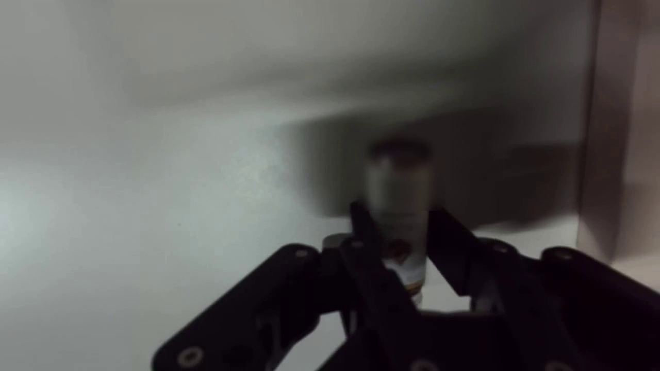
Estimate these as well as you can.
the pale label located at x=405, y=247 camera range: 15.6 centimeters
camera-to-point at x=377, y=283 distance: 9.9 centimeters
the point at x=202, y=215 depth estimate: 17.0 centimeters
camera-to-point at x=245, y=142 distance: 15.6 centimeters
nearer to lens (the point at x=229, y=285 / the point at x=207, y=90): the point at x=207, y=90
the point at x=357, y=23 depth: 13.7 centimeters
